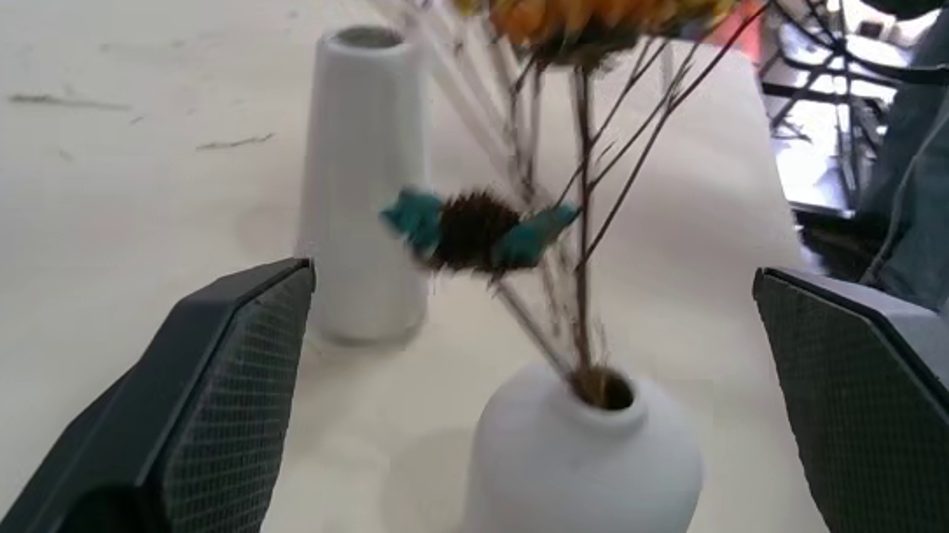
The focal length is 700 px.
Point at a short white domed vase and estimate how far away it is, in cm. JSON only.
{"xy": [584, 493], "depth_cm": 19.1}
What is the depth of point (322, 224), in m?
0.323
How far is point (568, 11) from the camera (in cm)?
15.4
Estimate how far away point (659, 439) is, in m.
0.201
